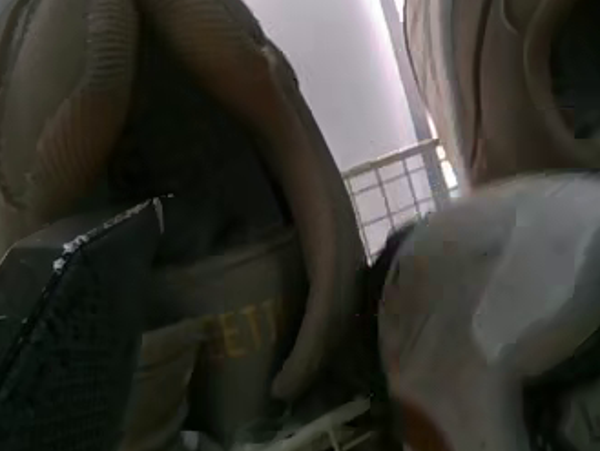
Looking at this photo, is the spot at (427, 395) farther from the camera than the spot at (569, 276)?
yes
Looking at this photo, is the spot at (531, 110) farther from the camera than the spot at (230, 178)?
yes
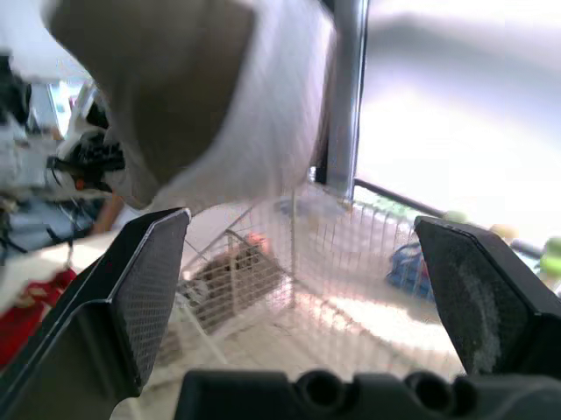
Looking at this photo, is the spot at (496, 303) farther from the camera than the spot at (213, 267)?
no
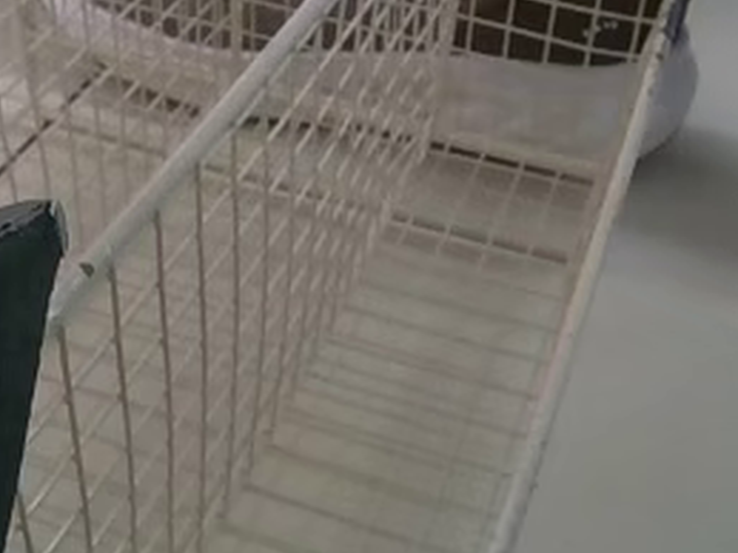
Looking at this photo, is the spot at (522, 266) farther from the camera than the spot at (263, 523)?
yes
